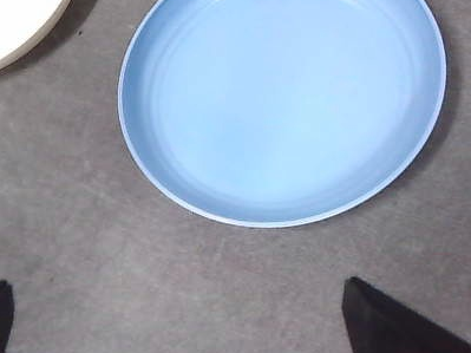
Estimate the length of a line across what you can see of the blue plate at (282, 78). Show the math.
Real span ~ 19.7 cm
Opposite edges: (135, 157), (428, 11)
Span in pixels = sqrt((428 - 135)**2 + (157 - 11)**2) = 327 px
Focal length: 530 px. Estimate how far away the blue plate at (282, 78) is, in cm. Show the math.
Depth = focal length * real span / span in pixels = 530 * 19.7 / 327 = 31.9 cm
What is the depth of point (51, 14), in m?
0.40
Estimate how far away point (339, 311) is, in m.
0.29
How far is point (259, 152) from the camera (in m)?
0.34
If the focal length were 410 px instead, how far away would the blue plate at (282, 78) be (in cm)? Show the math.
Depth = focal length * real span / span in pixels = 410 * 19.7 / 327 = 24.7 cm
